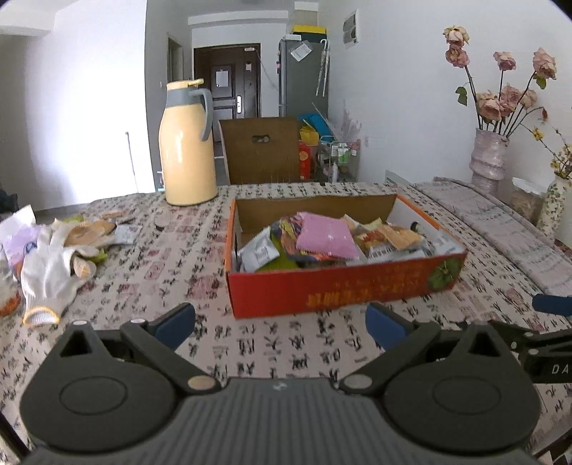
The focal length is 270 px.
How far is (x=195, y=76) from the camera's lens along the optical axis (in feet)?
12.980

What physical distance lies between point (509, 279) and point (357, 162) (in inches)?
77.78

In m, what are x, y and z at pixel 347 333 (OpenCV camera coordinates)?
(0.077, 0.109, 0.291)

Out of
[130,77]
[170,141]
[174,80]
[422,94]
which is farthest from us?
[174,80]

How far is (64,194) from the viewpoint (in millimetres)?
2518

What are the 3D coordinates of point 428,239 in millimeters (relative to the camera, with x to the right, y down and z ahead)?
(244, 0, 396)

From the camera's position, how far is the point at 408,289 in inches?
12.73

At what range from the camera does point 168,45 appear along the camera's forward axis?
8.881 ft

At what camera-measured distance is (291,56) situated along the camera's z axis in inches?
100.73

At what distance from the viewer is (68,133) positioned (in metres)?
2.171

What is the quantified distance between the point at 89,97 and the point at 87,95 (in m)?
0.037

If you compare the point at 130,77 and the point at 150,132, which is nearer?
the point at 130,77

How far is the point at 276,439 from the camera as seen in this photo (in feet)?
0.136

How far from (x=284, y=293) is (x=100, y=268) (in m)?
0.336

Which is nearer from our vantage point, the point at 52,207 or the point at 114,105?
the point at 114,105

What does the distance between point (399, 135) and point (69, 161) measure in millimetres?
3376

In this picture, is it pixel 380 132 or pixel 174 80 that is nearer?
pixel 380 132

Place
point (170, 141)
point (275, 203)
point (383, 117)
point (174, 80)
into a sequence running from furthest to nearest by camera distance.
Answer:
1. point (174, 80)
2. point (383, 117)
3. point (170, 141)
4. point (275, 203)

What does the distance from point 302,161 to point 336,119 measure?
3.232ft

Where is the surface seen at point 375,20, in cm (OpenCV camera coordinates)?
(68.2, -157.5, 134.6)

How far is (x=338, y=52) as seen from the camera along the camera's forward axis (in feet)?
7.363

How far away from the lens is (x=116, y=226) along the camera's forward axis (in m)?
0.524

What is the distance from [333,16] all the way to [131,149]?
2.666 meters
